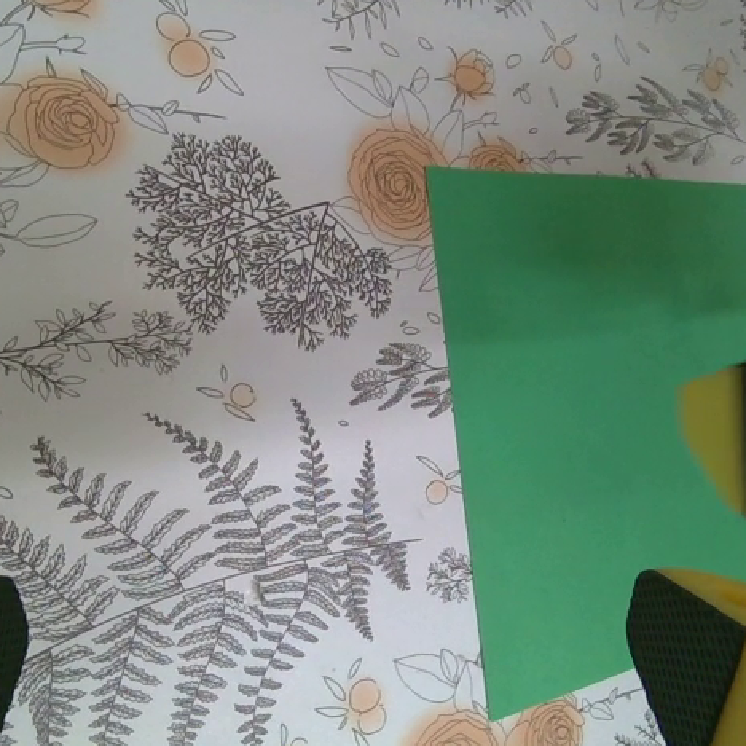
measured fingertip distance to the sheet @ (595, 404): 17.9 cm
